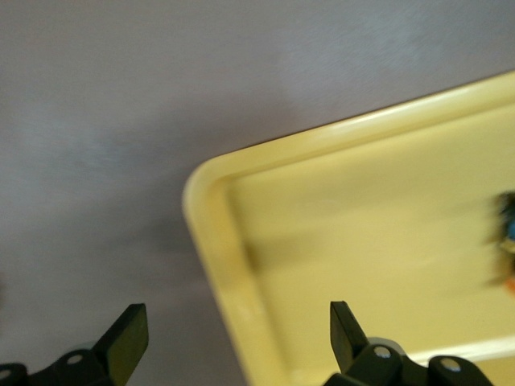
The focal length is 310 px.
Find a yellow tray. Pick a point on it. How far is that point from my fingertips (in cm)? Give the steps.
Where the fingertips would meet: pixel (238, 307), depth: about 16.4 cm
Yellow tray: pixel (367, 211), depth: about 24.4 cm
Ahead = object depth - fingertip depth = 24.4 - 16.4 = 8.0 cm
Right of the fingertips: about 9.6 cm
Down from the fingertips: about -4.7 cm
Total distance = sqrt(ahead^2 + right^2 + down^2) = sqrt(8.0^2 + 9.6^2 + (-4.7)^2) = 13.4 cm
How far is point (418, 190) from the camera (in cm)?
23.6
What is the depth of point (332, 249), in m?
0.26
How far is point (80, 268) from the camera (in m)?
0.28
